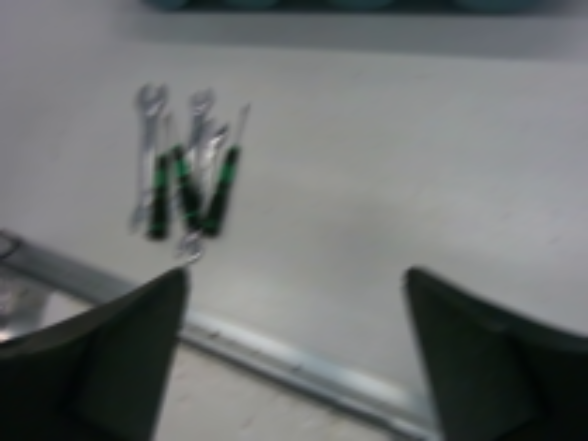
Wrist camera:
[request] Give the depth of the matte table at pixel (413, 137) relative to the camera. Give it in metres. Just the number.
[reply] 0.325
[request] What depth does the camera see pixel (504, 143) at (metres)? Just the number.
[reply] 0.300
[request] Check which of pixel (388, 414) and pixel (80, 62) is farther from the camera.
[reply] pixel (80, 62)
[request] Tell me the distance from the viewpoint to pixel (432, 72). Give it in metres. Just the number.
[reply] 0.328
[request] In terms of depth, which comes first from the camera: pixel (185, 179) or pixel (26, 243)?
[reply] pixel (185, 179)
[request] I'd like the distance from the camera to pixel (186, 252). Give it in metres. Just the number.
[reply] 0.381
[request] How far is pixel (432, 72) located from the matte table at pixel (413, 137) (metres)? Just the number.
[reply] 0.064
